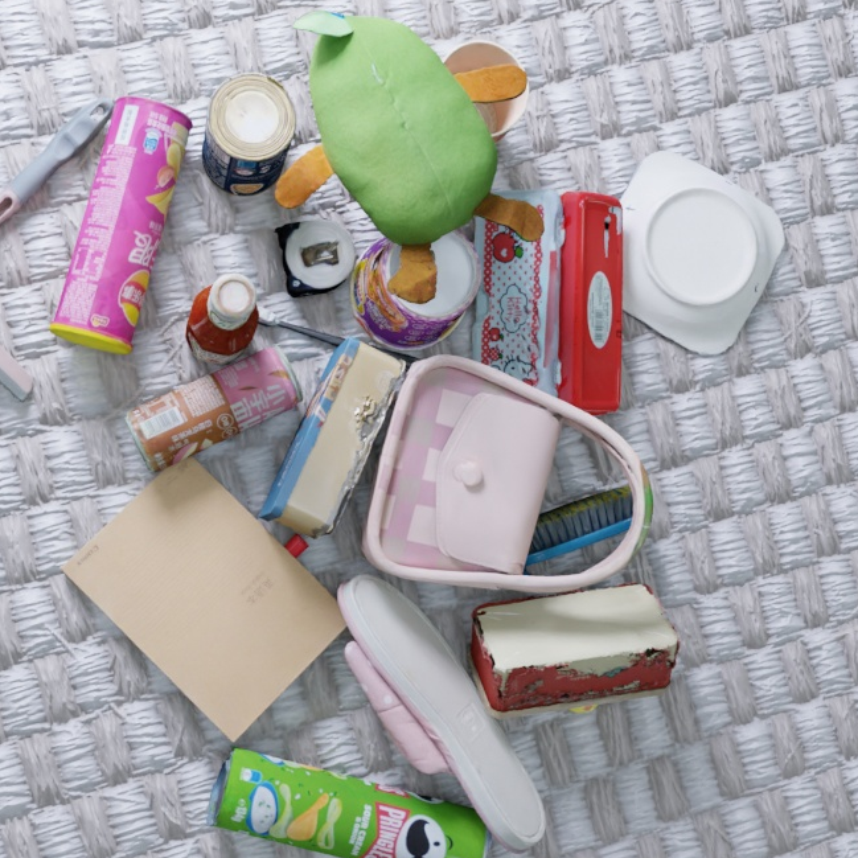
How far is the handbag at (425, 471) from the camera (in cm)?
103.0
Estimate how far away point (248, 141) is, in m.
0.999
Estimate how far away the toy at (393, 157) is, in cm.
97.7
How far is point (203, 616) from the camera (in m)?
1.041
